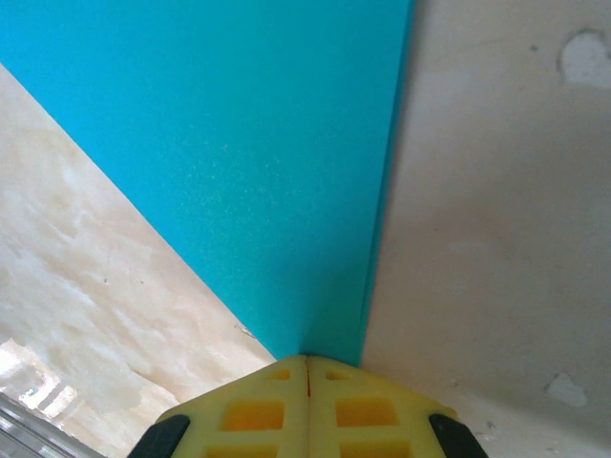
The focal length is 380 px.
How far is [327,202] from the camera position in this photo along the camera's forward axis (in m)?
0.069

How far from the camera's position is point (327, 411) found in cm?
6.5

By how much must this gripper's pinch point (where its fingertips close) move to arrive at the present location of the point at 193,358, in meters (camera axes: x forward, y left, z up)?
(0.019, 0.034, -0.002)

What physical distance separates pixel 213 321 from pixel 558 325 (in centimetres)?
7.8

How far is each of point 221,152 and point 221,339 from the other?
5.4 centimetres

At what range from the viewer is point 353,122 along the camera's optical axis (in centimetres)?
6.0

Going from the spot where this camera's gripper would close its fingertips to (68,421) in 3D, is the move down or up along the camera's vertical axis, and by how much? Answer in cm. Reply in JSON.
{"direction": "down", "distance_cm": 5.8}

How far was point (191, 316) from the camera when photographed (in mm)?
104

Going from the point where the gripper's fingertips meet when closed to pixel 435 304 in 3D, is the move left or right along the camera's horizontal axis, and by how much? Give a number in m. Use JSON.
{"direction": "right", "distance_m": 0.024}

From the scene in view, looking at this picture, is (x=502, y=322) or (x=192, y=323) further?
(x=192, y=323)

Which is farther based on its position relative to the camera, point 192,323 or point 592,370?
point 192,323

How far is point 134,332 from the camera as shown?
0.121m

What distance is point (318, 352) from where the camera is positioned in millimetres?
88

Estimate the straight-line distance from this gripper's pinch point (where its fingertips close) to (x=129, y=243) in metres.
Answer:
0.059

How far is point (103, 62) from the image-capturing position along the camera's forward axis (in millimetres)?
77

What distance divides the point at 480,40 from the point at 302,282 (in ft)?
0.174

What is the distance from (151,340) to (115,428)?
7.7 cm

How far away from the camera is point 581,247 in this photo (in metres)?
0.056

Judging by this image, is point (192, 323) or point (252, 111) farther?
point (192, 323)

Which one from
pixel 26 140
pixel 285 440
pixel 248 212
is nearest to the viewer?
pixel 285 440

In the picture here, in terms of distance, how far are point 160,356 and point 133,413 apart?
0.159 ft

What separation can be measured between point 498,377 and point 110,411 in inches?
6.10

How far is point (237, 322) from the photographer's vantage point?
0.097 metres

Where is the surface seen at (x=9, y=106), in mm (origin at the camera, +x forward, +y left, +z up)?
(97, 78, 33)

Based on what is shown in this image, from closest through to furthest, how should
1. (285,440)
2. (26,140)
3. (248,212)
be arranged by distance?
(285,440) → (248,212) → (26,140)

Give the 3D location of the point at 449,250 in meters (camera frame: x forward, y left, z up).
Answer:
(0.065, -0.025, -0.003)

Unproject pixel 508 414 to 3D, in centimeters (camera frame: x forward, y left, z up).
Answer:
(7.4, -4.1, -3.6)
